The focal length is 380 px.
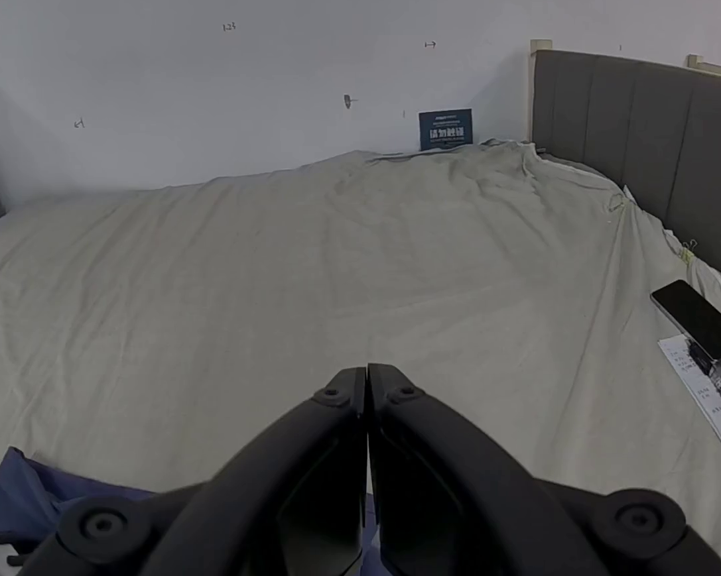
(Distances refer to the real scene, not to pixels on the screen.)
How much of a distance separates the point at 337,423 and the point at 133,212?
1.069 m

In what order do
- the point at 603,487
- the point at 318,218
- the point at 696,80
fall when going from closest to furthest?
the point at 603,487
the point at 696,80
the point at 318,218

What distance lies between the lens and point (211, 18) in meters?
0.868

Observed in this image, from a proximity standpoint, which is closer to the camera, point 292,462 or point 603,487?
point 292,462

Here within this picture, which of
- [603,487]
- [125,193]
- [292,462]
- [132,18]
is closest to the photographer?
[292,462]

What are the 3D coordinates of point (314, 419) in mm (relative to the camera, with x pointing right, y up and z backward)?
(-10, -30, -84)

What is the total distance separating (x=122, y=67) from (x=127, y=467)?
119.1 centimetres

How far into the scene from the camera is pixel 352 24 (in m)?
0.913

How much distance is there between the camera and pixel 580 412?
0.346 metres

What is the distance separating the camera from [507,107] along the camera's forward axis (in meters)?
1.074

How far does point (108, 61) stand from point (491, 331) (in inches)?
52.85

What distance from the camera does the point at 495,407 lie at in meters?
0.377

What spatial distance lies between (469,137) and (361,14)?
529 mm

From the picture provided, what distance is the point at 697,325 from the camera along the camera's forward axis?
369 millimetres

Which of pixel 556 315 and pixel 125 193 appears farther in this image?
pixel 125 193

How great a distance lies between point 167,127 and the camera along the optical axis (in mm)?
1058

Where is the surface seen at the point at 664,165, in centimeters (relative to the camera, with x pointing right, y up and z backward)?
(53.9, 18.6, -49.5)

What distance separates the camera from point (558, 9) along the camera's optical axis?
0.872m

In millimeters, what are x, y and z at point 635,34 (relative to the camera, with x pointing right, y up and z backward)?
(1018, 862, -902)

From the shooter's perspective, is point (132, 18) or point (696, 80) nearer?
point (696, 80)

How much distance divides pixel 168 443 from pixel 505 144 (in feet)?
3.661

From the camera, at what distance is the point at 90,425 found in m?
0.381

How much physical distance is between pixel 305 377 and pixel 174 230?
21.47 inches
